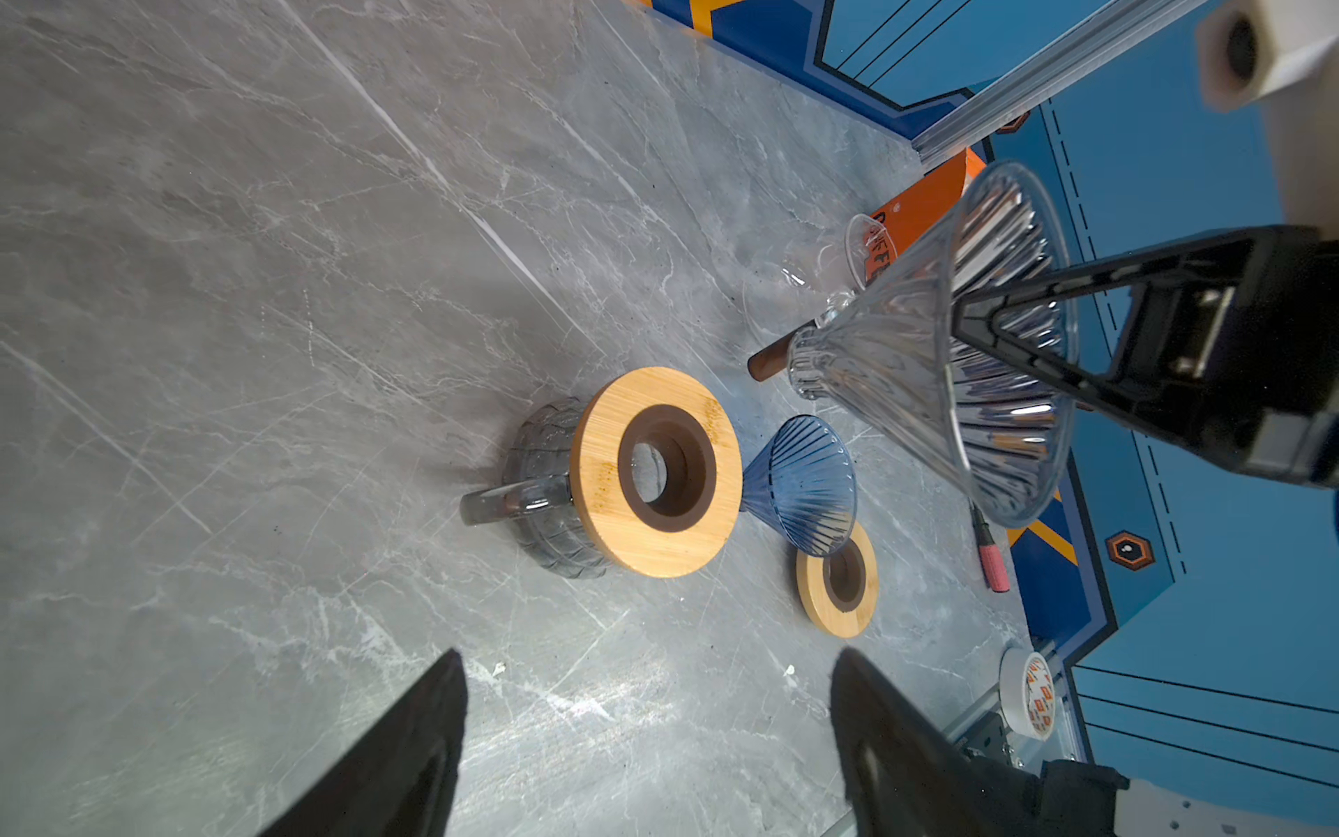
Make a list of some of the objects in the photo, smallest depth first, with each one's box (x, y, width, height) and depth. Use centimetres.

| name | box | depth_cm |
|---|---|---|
| wooden ring lid | [570, 367, 173, 211] | 23.2 |
| clear glass cup | [741, 415, 116, 143] | 38.6 |
| wooden ring lid | [796, 522, 83, 116] | 42.4 |
| clear glass cup | [743, 214, 154, 131] | 52.2 |
| orange box | [866, 149, 120, 128] | 54.4 |
| red marker | [971, 504, 40, 89] | 59.5 |

